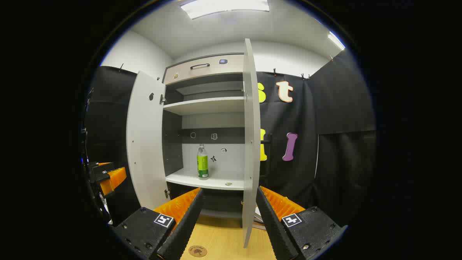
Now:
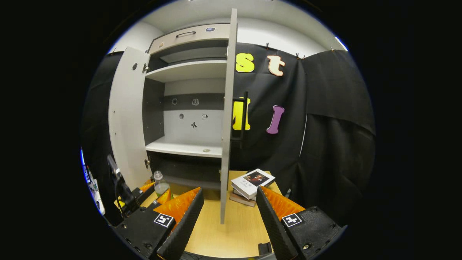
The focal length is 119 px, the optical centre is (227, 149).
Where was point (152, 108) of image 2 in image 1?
[170, 140]
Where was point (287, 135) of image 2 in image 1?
[301, 160]
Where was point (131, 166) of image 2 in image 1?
[151, 197]
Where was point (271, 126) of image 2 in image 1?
[286, 154]
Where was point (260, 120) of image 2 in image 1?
[275, 149]
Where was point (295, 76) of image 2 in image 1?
[303, 99]
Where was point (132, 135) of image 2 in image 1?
[152, 165]
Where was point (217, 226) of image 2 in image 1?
[238, 250]
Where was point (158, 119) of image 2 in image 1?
[177, 152]
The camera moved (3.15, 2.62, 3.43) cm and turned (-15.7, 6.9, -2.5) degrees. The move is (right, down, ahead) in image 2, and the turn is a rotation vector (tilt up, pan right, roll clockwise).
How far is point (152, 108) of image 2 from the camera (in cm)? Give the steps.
Same point in image 1: (170, 140)
Lens distortion: too large to triangulate
Depth ≈ 56.2 cm
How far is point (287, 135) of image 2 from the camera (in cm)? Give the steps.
Same point in image 1: (301, 160)
Lens distortion: too large to triangulate
Depth ≈ 103.0 cm
